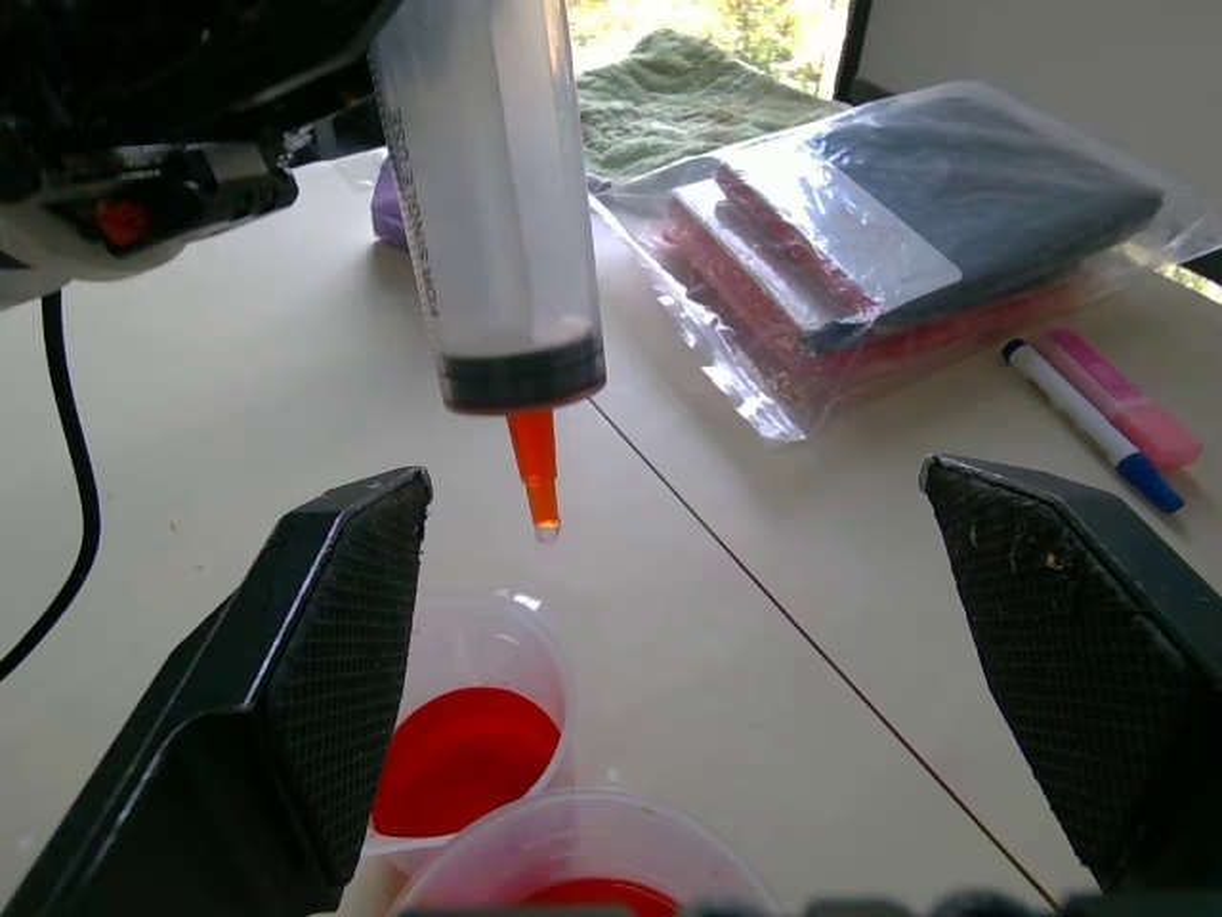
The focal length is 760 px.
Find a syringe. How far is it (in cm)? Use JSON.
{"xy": [472, 75], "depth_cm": 13.1}
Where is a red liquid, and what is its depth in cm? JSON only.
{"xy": [440, 744], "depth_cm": 25.6}
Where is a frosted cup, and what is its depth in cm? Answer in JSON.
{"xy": [569, 826], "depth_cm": 18.5}
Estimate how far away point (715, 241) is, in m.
0.47
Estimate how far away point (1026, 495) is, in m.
0.08
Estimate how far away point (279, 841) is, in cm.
6.3
